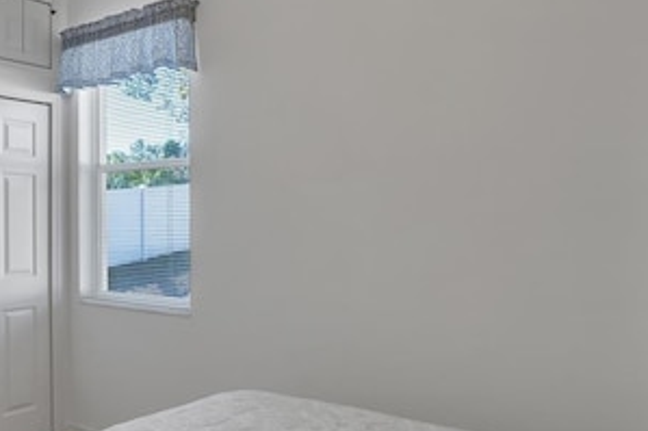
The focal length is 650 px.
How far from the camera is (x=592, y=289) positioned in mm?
2150

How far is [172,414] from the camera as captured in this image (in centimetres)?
198

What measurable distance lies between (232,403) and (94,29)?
215 centimetres

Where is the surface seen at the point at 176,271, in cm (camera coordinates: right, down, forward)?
(-78, 29, 329)

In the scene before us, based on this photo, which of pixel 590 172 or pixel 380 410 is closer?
pixel 590 172

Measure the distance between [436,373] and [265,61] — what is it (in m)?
1.47

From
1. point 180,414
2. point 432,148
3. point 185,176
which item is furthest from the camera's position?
point 185,176

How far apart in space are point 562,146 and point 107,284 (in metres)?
2.50

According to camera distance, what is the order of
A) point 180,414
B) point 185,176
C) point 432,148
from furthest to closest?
point 185,176 → point 432,148 → point 180,414

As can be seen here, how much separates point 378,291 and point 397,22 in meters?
1.02

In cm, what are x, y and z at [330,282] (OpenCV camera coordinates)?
(1, 27, 266)

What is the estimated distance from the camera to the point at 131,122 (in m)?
3.47

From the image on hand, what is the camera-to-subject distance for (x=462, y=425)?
7.80ft

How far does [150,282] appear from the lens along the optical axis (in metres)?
3.40

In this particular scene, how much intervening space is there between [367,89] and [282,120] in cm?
42

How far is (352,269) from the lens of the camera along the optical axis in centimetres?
261

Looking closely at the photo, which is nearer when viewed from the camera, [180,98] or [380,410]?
[380,410]

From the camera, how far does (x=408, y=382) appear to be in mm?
2485

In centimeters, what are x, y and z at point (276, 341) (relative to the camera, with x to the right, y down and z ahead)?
(-22, 55, 281)

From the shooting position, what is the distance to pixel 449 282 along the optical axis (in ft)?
7.85

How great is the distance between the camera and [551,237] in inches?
86.9

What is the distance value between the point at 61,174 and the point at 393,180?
204 cm

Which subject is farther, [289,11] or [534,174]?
[289,11]
